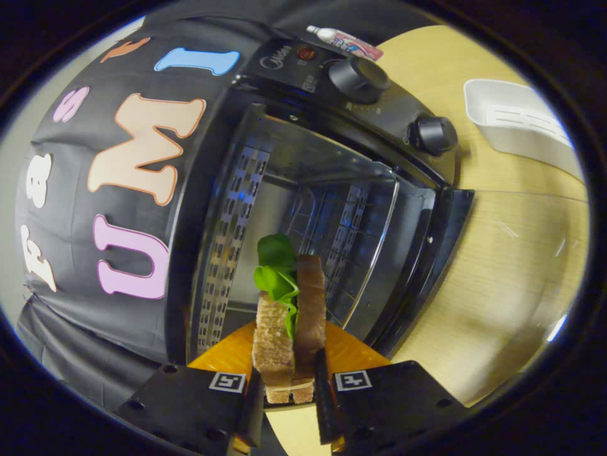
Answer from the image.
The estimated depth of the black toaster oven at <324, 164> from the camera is 0.164 m.
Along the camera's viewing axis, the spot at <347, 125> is 0.095 m out.
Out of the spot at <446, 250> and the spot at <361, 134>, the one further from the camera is the spot at <446, 250>.
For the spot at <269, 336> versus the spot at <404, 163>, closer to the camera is the spot at <269, 336>.
